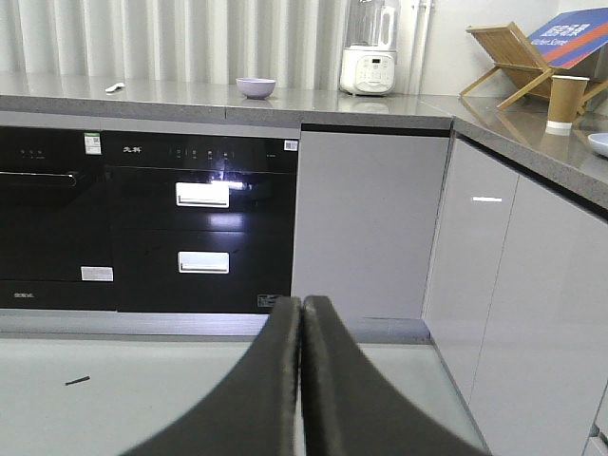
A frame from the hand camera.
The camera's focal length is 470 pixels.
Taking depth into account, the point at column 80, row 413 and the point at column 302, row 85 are 145 centimeters apart.
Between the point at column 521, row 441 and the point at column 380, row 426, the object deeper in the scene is the point at column 521, row 441.
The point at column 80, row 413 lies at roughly 132 centimeters from the camera.
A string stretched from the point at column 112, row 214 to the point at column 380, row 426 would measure 151 centimeters.
